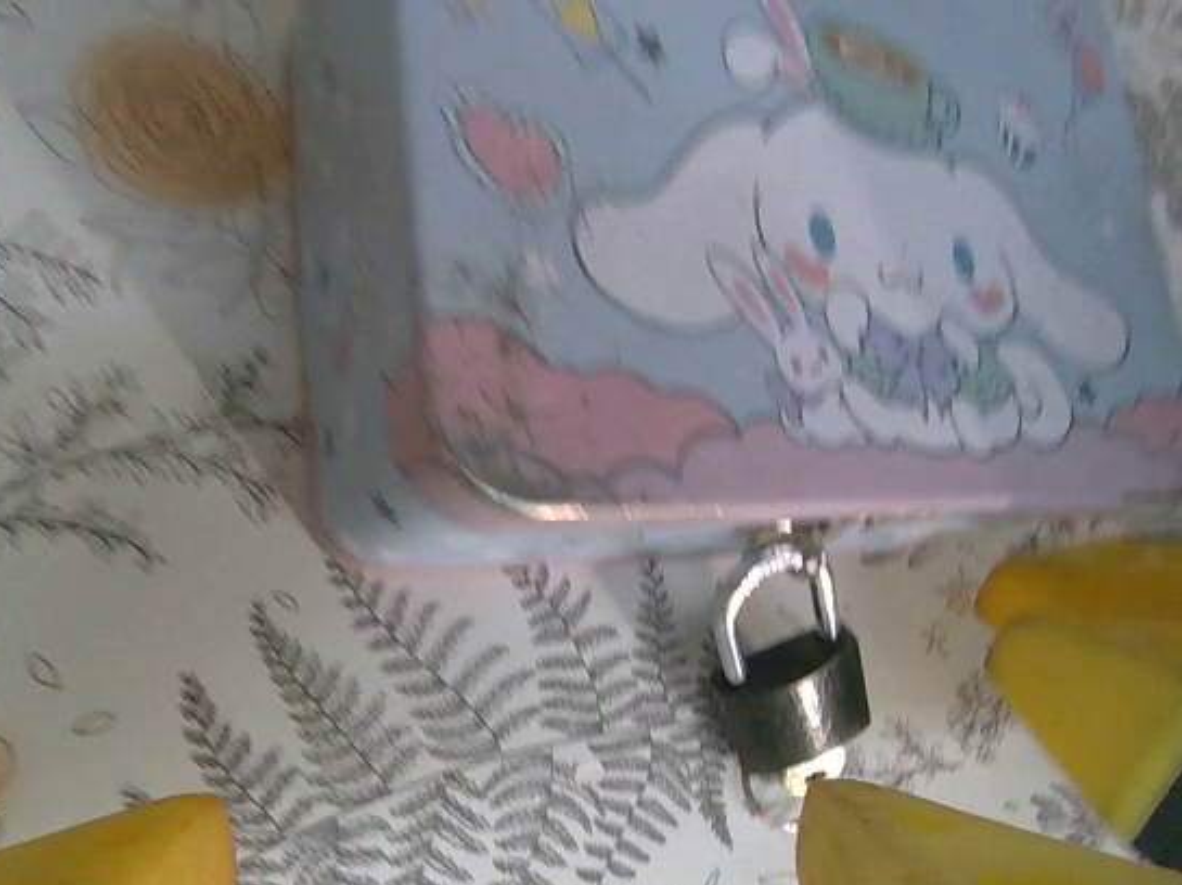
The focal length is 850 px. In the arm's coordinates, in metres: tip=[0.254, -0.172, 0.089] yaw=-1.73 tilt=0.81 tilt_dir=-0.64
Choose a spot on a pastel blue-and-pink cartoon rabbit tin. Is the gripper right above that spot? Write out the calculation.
Pastel blue-and-pink cartoon rabbit tin: pixel (710, 326)
Where the gripper would land: (338, 793)
Offset right in the picture ≈ 0.033 m
Offset up in the picture ≈ 0.068 m
Picture right, in the arm's axes = (cos(yaw), sin(yaw)) = (cos(-1.73), sin(-1.73)) = (-0.159, -0.987)
Picture up, in the arm's axes = (-sin(yaw), cos(yaw)) = (0.987, -0.159)
Move = offset right × picture right + offset up × picture up = 0.033 × (-0.159, -0.987) + 0.068 × (0.987, -0.159) = (0.062, -0.043) m
Goal = tip + move = (0.254, -0.172) + (0.062, -0.043) = (0.316, -0.215) m
Length of the move = √(0.062² + (-0.043)²) = 0.075 m
Lined up (within 0.02 m)? 0.075 ≥ 0.02, so no
